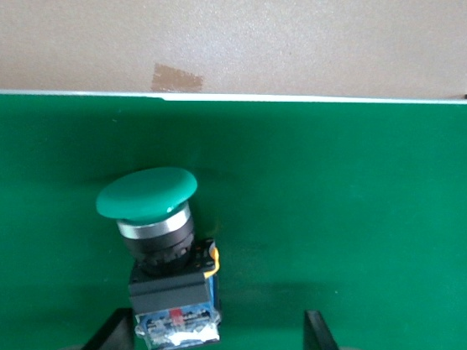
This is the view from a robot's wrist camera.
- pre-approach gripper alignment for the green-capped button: Left 28 mm, then up 66 mm
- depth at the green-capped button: 126 mm
